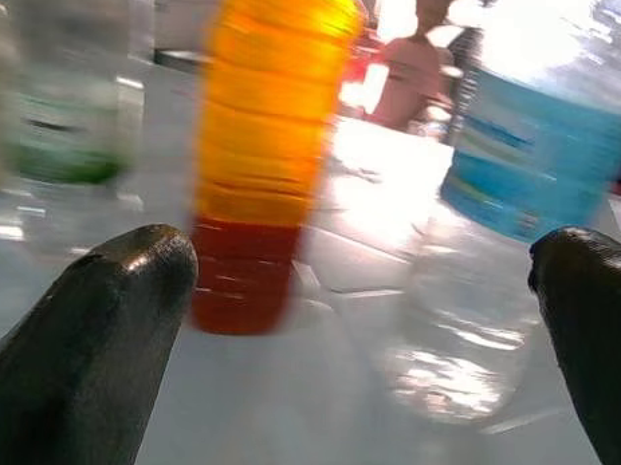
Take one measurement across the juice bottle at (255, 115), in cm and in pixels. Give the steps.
Real size ≈ 5.4 cm
Endpoints: (203, 101), (330, 136)
Apparent size = √((330 − 203)² + (136 − 101)²) = 132 px
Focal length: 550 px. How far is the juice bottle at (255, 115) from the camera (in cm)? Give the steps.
Distance = focal length × real size ÷ apparent size = 550 × 5.4 ÷ 132 = 22.5 cm
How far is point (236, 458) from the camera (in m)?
0.19
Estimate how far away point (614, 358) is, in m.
0.07
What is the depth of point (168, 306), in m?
0.09
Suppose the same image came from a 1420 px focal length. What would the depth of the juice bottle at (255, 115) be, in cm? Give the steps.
Distance = focal length × real size ÷ apparent size = 1420 × 5.4 ÷ 132 = 58.1 cm
